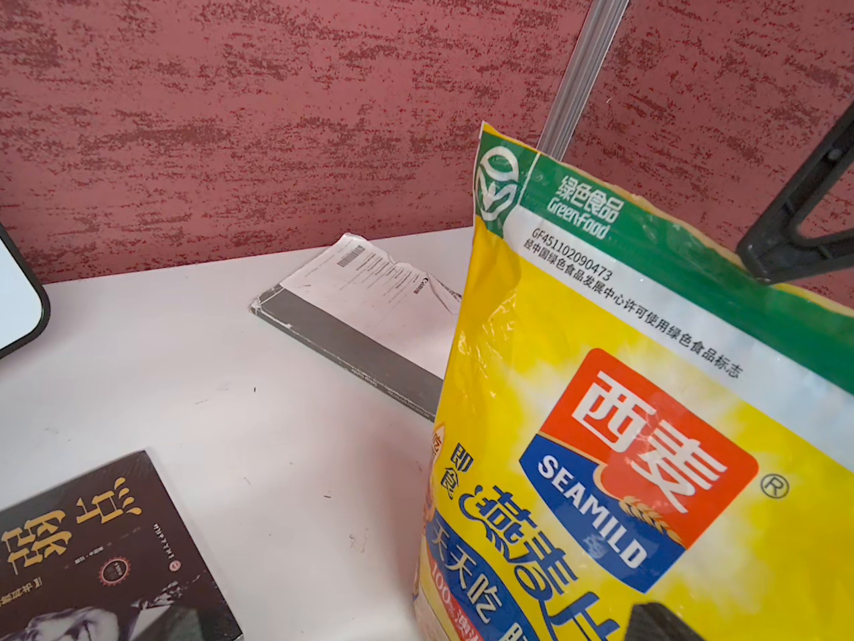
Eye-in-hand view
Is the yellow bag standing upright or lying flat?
Standing upright

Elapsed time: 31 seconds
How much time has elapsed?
31 seconds

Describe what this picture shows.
A yellow Seamild oatmeal bag with a green top stands on a white table, with a dark book and a flat grey-and-white box nearby and a reddish patterned wall behind.

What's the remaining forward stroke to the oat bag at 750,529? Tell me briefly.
4.7 cm more.

